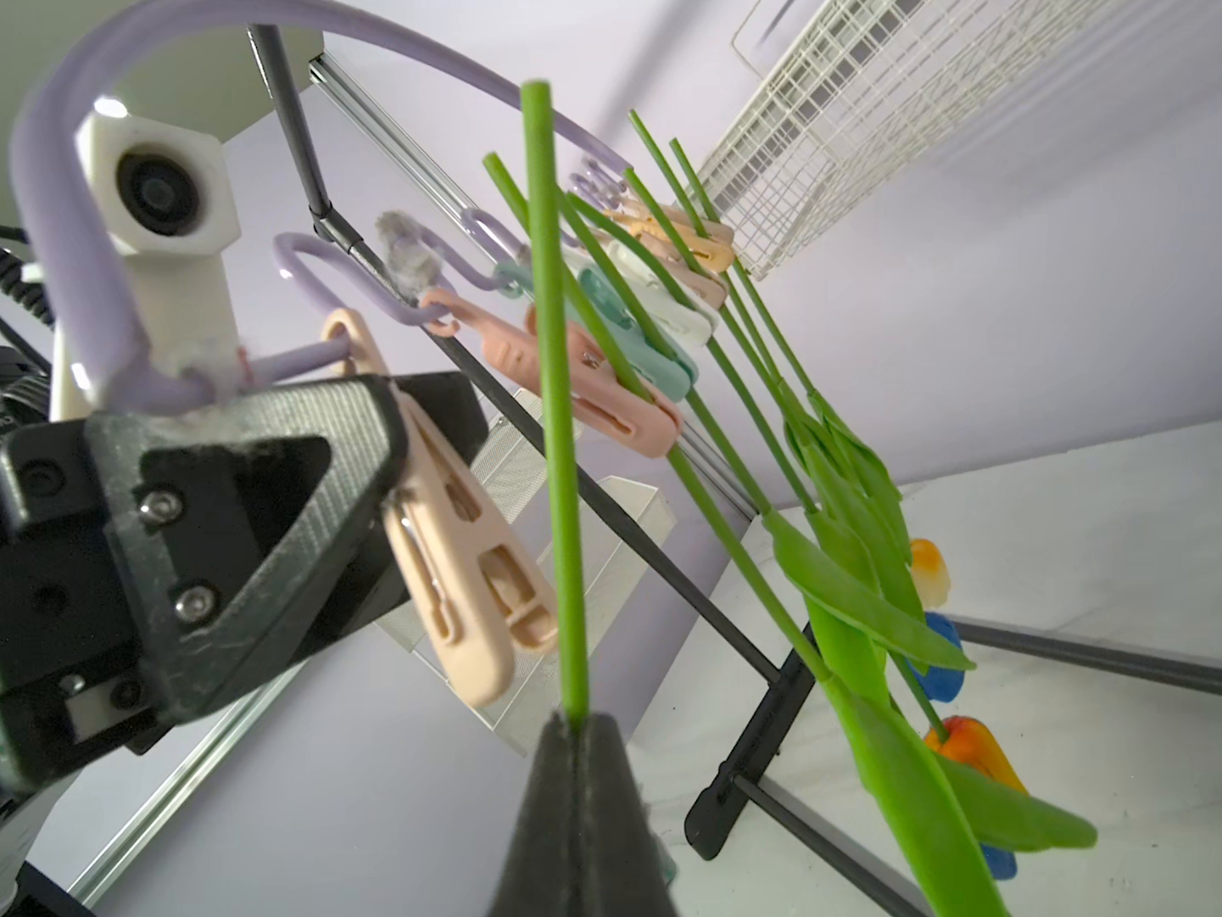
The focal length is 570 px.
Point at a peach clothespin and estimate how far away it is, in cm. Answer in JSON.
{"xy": [479, 589], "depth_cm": 9.5}
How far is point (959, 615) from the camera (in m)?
0.478
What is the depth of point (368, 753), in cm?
69.5
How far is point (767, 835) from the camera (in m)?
0.477
